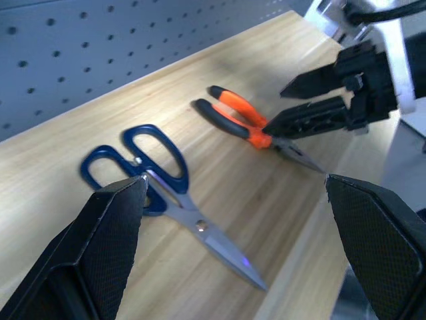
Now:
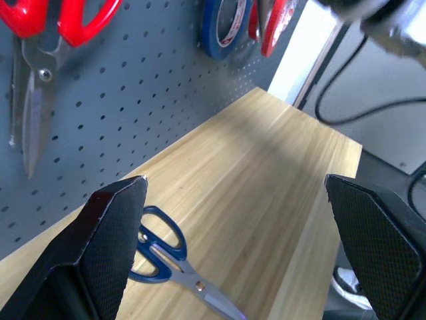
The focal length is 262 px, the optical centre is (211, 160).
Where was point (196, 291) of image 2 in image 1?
[196, 231]
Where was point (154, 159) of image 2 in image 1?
[158, 73]
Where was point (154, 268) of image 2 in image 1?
[146, 198]
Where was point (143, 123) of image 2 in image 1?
[146, 14]
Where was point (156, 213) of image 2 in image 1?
[154, 134]
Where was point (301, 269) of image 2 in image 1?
[325, 220]
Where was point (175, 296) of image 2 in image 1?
[170, 233]
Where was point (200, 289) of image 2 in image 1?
[200, 229]
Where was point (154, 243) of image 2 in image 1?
[148, 169]
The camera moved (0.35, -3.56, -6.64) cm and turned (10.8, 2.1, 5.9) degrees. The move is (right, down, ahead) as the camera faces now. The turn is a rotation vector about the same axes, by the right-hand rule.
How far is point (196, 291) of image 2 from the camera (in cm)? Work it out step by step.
In image 1: (196, 231)
Lens distortion: small
Without the rotation = (196, 231) rotated by (-10.8, -2.1, -5.9) degrees = (195, 290)
Parallax in x = 195 - 196 = -1 px, too small to triangulate
Depth by eye ≈ 26.5 cm
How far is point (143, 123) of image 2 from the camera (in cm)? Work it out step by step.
In image 1: (146, 14)
Lens distortion: small
Without the rotation = (146, 14) rotated by (-10.8, -2.1, -5.9) degrees = (130, 79)
Parallax in y = 79 - 123 = -44 px
Pixels from centre = 79 - 160 = -81 px
Depth = (focal length * move down - pixels from centre * move ahead) / parallax = (262 * (-3.56) - (-81) * (-6.64)) / (-44) = (-932.72 - 537.84) / (-44) = -1470.56 / (-44) = 33.4 cm
